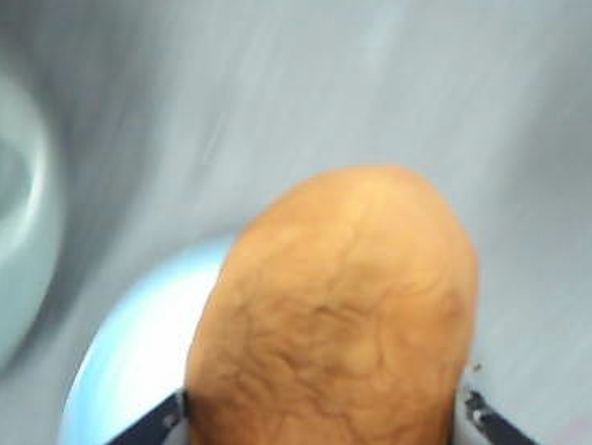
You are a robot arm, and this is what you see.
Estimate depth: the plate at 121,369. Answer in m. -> 0.38 meters
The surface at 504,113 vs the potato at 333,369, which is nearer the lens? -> The potato at 333,369
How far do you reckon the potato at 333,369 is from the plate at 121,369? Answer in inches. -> 11 inches
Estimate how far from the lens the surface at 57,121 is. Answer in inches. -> 16 inches
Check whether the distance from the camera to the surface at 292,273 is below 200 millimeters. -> Yes
